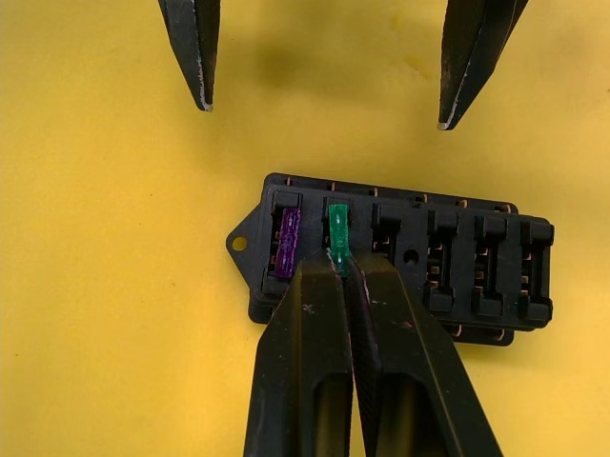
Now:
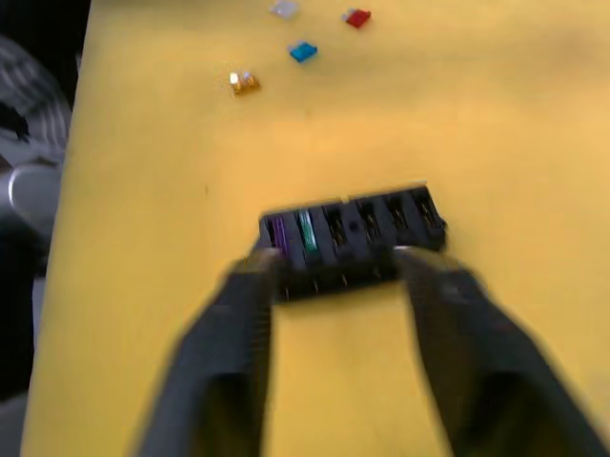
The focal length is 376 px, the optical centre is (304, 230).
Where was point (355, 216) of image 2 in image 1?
[419, 241]
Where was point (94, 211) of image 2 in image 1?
[8, 76]
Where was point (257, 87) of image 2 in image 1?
out of view
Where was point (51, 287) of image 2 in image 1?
out of view
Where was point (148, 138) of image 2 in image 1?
out of view
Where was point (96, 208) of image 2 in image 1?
[12, 71]
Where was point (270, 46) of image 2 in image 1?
out of view
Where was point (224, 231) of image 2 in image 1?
[206, 175]
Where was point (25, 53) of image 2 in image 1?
out of view
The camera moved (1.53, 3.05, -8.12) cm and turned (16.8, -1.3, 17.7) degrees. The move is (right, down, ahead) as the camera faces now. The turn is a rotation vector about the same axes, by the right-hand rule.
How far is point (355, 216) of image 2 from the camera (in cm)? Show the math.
Same point in image 1: (419, 241)
Lens distortion: small
Without the rotation = (419, 241) rotated by (-16.8, 1.3, -17.7) degrees = (448, 315)
Shift in y = 315 − 216 = 99 px
Pixels from centre = 315 − 230 = 85 px
Depth = (focal length × move down − pixels from centre × move ahead) / shift = (376 × 3.05 − 85 × (-8.12)) / 99 = (1146.8 − (-690.2)) / 99 = 1837 / 99 = 18.6 cm
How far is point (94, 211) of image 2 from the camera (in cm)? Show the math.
Same point in image 1: (8, 76)
Lens distortion: too large to triangulate
Estimated depth ≈ 22.4 cm
